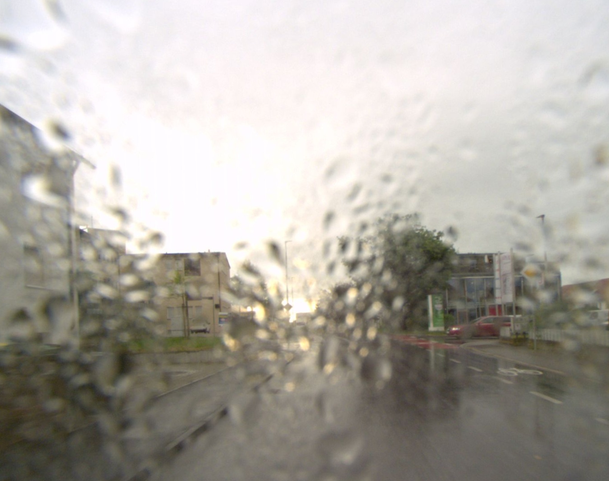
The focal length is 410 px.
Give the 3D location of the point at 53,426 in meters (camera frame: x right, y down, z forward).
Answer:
(-3.03, 2.27, 4.90)

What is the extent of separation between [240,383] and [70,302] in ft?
25.5

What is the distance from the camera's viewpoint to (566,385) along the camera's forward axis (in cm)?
1224

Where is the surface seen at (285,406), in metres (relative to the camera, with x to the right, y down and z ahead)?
(-0.35, 3.14, 7.37)

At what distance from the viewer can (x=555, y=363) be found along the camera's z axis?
1011 centimetres

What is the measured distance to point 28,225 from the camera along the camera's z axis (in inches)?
520

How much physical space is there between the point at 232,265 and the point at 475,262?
40.8m

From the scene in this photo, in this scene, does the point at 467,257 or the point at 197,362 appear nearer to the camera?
the point at 197,362

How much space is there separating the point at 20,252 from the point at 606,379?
50.7ft

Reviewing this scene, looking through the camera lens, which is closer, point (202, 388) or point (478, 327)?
point (202, 388)

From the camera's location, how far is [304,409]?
7078mm

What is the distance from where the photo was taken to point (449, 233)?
35818 millimetres

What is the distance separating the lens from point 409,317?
34.8 meters

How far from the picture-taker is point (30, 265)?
13372 mm

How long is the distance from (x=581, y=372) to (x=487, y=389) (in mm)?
3173

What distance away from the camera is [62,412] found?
16.7ft

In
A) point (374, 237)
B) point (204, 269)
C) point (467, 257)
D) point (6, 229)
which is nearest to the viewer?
point (6, 229)

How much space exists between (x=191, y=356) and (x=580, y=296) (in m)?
82.3

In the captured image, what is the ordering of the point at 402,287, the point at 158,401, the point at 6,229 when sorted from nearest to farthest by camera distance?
the point at 158,401 < the point at 6,229 < the point at 402,287

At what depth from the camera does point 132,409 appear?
705 centimetres

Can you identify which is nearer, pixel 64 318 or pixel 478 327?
pixel 64 318

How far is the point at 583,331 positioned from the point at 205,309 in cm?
5246

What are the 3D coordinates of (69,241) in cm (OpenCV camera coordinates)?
(-783, 17, 1476)
